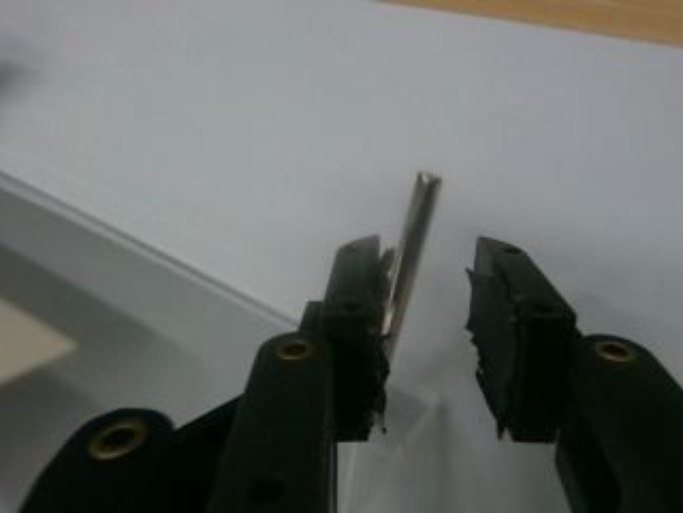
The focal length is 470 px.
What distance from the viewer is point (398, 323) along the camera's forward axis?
15.2 centimetres

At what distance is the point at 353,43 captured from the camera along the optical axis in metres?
0.238

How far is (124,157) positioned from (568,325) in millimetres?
225

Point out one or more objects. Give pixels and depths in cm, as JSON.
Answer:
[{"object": "tilted metal rod", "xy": [408, 261], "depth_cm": 16.3}]

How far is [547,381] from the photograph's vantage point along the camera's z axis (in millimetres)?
71

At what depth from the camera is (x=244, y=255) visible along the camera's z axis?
18.4cm

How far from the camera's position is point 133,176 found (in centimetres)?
22.5

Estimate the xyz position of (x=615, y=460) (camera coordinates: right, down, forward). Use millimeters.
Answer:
(31, 23, 50)

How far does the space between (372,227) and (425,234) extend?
0.068 feet

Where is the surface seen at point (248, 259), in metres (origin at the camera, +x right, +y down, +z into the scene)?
(-0.035, 0.001, 0.182)

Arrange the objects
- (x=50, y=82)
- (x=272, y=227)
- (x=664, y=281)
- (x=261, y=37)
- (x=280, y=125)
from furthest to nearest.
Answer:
(x=50, y=82) → (x=261, y=37) → (x=280, y=125) → (x=272, y=227) → (x=664, y=281)

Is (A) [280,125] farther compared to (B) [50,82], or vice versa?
(B) [50,82]

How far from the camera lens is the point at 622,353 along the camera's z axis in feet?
0.219

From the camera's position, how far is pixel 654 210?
14.8cm

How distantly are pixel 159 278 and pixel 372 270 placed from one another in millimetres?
125

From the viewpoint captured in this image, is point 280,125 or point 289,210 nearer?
point 289,210

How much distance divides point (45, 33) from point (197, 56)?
5.42 inches

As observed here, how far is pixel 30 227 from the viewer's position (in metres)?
0.224
